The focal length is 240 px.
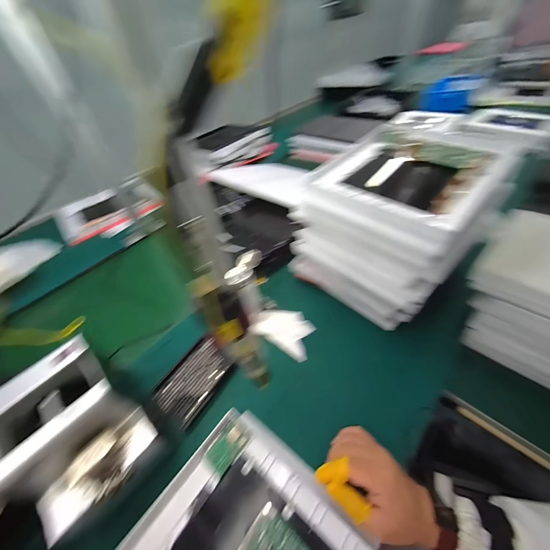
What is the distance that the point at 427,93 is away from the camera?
1.311 m

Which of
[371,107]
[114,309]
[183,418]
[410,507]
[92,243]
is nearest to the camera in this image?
[410,507]

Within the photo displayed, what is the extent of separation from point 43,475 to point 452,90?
6.212 feet

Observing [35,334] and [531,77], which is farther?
[531,77]

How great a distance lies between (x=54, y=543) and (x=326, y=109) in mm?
1648

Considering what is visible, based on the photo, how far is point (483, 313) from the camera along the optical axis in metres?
0.403

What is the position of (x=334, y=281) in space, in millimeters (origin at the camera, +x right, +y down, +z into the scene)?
(122, 13, 491)

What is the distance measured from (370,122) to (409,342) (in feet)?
3.770

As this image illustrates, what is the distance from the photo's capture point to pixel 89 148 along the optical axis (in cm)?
65.9

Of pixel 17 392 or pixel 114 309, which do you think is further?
pixel 114 309

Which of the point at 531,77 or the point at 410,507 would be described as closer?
the point at 410,507

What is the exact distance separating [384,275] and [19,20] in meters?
0.828

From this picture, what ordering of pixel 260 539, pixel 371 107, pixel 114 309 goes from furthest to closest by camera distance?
pixel 371 107 → pixel 114 309 → pixel 260 539

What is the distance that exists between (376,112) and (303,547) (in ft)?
4.787

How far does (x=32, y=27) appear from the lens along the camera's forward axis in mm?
470

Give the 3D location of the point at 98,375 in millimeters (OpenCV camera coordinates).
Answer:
(-229, 131, 313)

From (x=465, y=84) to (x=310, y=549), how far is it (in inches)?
72.55

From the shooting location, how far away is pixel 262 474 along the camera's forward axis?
13.00 inches

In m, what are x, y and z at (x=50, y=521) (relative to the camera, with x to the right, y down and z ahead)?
(-0.258, 0.284, 0.278)

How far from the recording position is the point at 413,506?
0.258m

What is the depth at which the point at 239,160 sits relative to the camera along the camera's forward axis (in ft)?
3.430

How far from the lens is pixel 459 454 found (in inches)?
24.53

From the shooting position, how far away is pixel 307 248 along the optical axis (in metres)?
0.500
